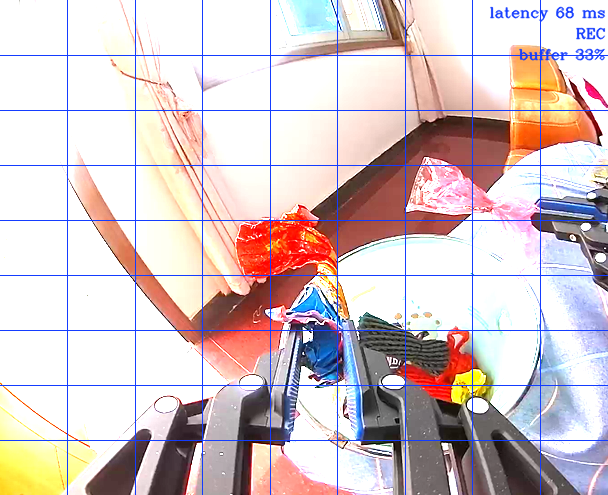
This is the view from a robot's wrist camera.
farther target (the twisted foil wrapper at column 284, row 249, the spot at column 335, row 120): The spot at column 335, row 120.
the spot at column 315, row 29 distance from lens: 1276 millimetres.
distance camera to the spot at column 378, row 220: 1439 millimetres.
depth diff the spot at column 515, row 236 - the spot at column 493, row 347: -79 millimetres.
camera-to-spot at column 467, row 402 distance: 61 millimetres.
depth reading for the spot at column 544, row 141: 742 millimetres.
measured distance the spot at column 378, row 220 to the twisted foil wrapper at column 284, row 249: 1326 millimetres.
